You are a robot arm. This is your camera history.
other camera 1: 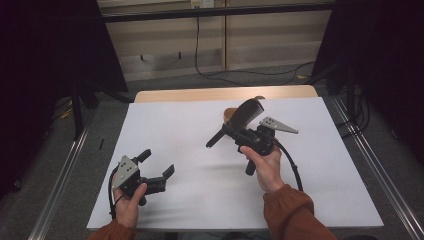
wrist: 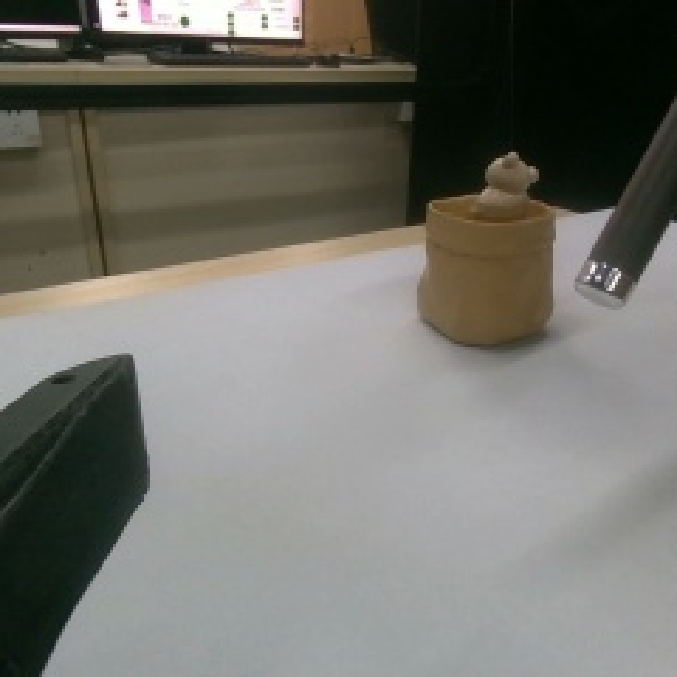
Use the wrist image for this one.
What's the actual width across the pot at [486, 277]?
7.5 centimeters.
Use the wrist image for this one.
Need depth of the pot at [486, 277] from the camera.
34.8 centimeters.
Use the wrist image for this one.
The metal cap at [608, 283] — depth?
20.4 centimeters.
